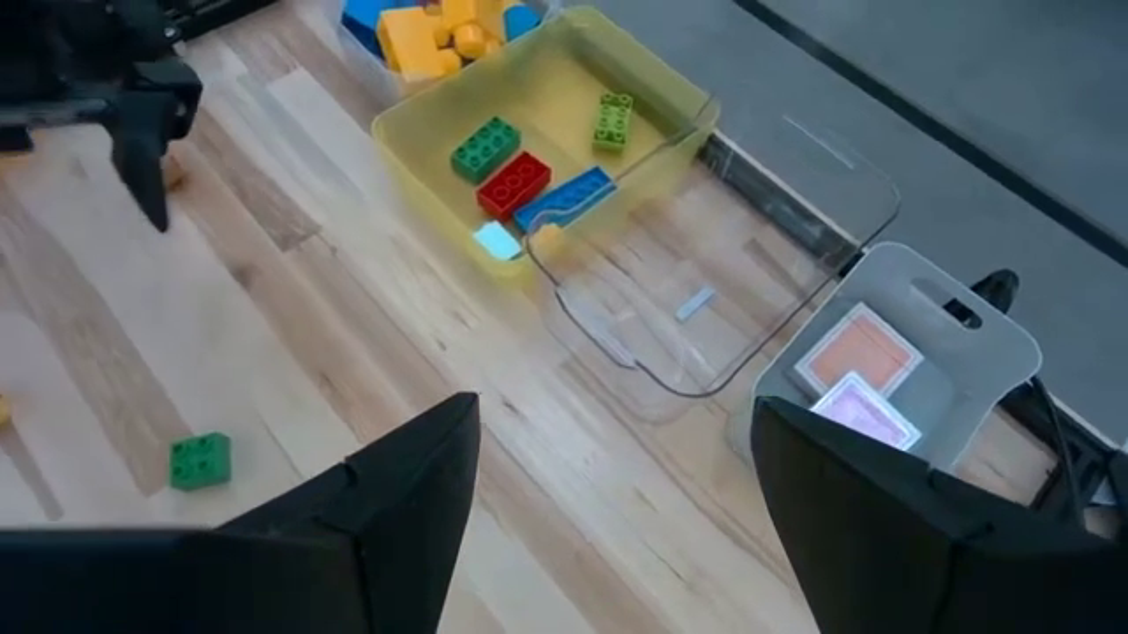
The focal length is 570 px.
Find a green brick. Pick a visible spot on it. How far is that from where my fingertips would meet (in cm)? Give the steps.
Where the fingertips would meet: pixel (620, 416), depth: about 10.9 cm
Green brick: pixel (490, 147), depth: about 52.8 cm
Forward = object depth - fingertip depth = 52.8 - 10.9 = 41.9 cm
Right of the fingertips: about -7.9 cm
Down from the fingertips: about -17.7 cm
Straight-line distance = sqrt(forward^2 + right^2 + down^2) = sqrt(41.9^2 + (-7.9)^2 + (-17.7)^2) = 46.2 cm
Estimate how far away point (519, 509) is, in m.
0.412
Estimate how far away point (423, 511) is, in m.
0.076
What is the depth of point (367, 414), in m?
0.435
